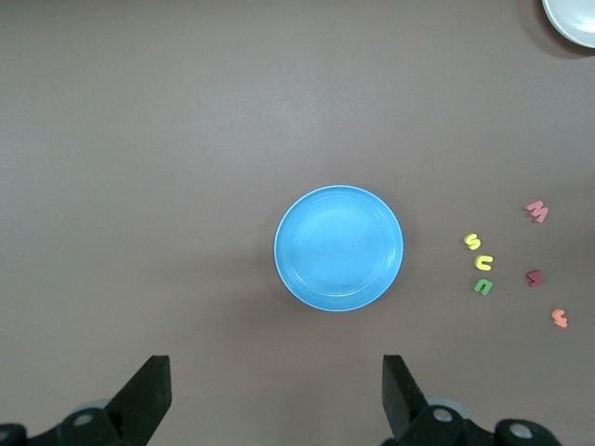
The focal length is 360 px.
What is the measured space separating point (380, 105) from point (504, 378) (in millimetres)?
505

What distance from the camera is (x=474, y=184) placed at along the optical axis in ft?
1.851

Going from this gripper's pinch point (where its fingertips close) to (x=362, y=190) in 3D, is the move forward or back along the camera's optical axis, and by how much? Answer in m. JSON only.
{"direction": "forward", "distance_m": 0.370}

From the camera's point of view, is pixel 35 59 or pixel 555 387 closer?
pixel 35 59

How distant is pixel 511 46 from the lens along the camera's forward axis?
0.536 metres

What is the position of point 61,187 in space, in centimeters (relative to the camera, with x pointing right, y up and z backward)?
(-36.8, 6.2, -55.1)

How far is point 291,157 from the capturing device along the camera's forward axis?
55.2cm

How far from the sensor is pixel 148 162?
0.548 meters

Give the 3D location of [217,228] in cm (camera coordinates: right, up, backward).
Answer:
(-13.1, -0.1, -56.5)

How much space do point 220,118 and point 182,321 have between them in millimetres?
330

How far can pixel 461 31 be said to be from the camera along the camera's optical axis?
531 millimetres

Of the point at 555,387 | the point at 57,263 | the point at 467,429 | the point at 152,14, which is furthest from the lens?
the point at 555,387

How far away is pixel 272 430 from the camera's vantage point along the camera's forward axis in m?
0.618

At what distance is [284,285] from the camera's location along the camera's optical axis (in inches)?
22.90

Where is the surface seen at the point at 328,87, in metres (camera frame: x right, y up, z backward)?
(0.042, 0.209, -0.538)

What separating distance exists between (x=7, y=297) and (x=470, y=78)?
2.636ft

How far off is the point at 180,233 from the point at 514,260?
540 mm

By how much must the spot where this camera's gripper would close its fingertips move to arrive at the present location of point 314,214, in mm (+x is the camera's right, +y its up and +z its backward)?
(32, 82, -394)

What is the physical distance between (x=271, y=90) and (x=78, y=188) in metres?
0.333

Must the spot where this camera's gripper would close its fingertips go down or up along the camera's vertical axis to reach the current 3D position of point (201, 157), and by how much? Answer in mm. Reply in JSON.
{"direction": "up", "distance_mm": 169}

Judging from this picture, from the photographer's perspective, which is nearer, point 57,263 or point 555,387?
point 57,263

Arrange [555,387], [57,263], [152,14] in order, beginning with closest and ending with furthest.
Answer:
[152,14] < [57,263] < [555,387]

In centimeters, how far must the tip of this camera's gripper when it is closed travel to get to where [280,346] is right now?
45.3

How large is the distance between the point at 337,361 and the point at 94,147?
514 mm

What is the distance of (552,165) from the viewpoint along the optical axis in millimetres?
562

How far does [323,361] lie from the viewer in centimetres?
60.2

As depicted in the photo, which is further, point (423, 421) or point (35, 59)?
point (35, 59)
